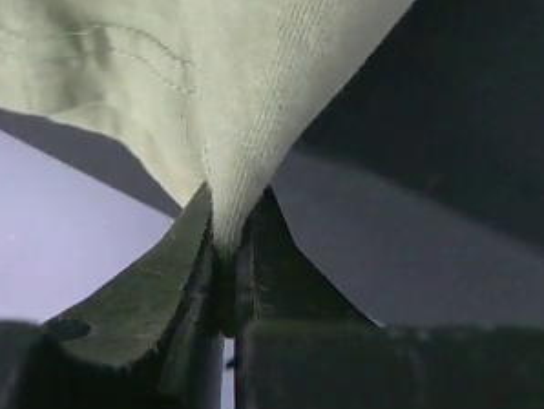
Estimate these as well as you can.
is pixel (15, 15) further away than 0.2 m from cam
no
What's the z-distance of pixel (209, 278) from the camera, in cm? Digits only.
9.8
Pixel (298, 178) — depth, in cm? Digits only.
18.2
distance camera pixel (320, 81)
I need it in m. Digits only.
0.121
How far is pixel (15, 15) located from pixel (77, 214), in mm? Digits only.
102
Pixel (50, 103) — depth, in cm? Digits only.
16.9
